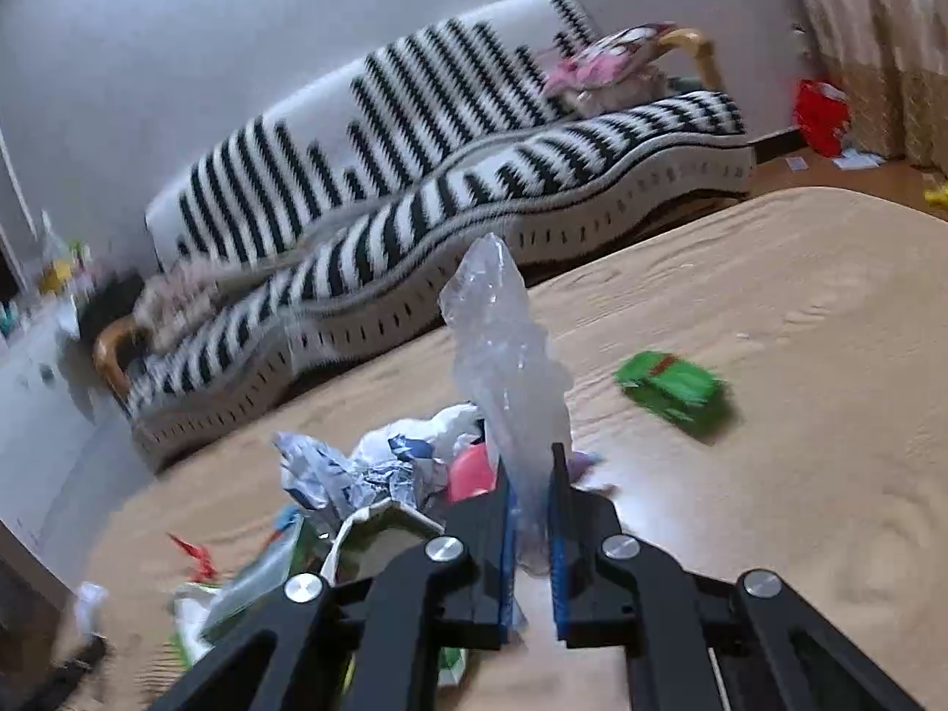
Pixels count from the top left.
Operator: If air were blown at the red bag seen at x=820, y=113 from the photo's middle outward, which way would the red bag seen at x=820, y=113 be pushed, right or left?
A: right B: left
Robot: A: right
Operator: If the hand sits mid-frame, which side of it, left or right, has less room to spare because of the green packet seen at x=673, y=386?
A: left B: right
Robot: B: right
